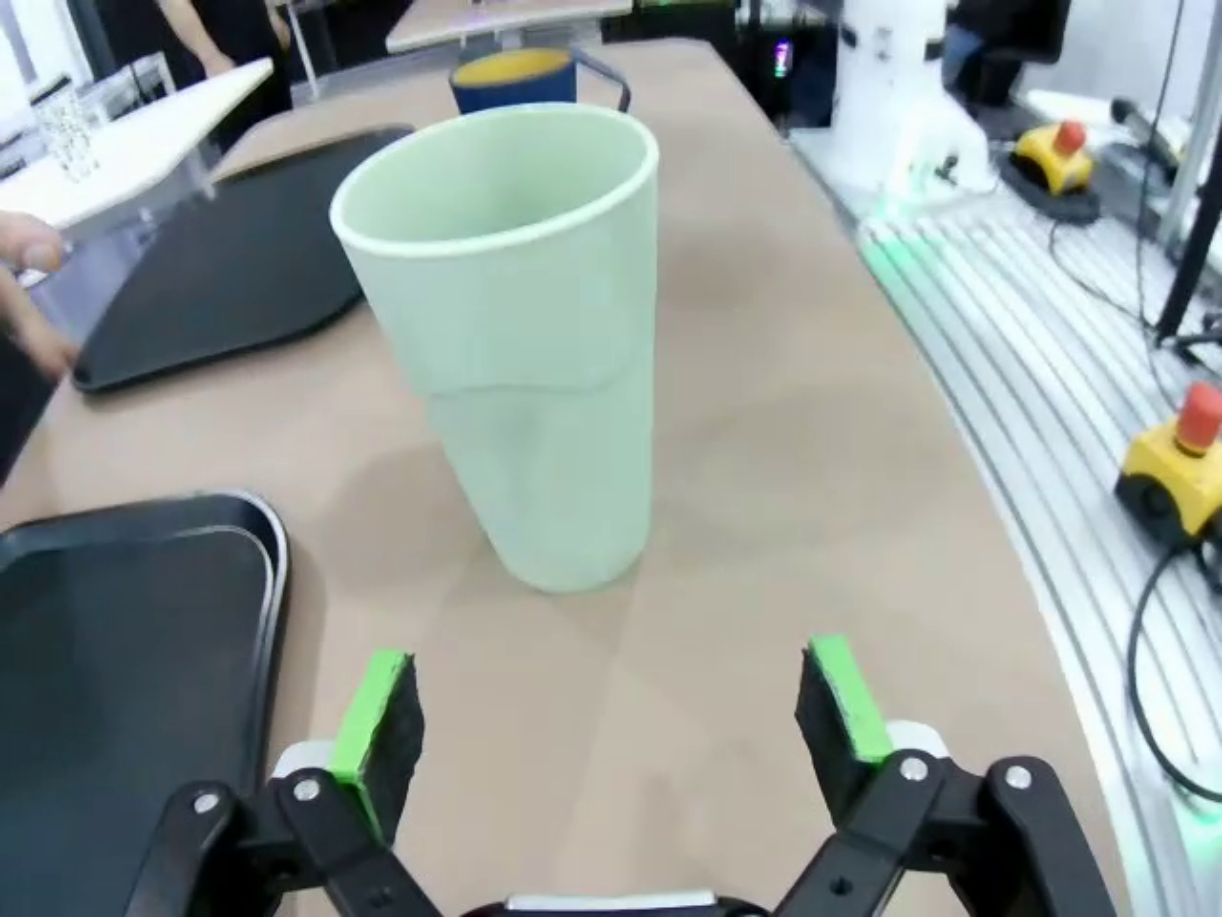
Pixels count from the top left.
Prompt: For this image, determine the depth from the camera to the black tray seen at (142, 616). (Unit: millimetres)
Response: ~271 mm

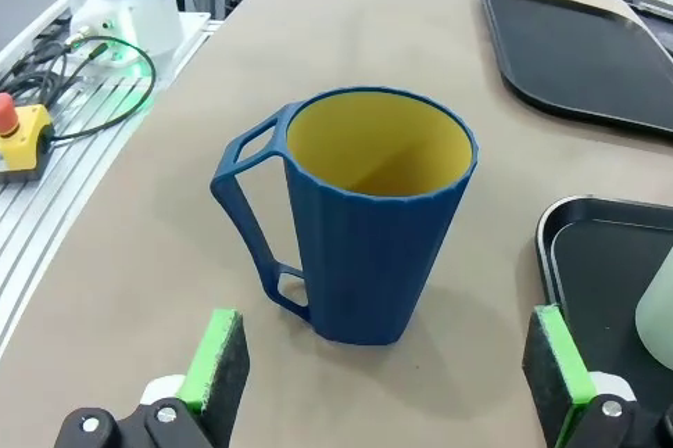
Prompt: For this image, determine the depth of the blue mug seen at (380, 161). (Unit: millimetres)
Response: ~245 mm

